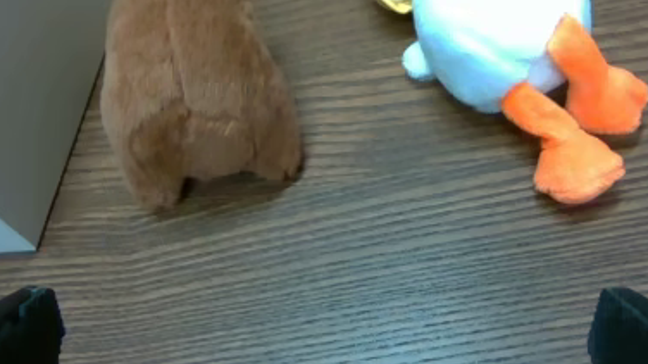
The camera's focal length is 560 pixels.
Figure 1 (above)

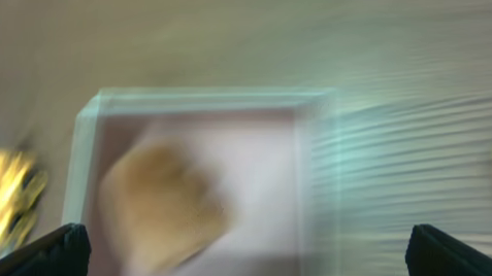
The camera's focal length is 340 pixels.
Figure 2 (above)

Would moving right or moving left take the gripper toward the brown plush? left
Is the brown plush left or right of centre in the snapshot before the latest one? left
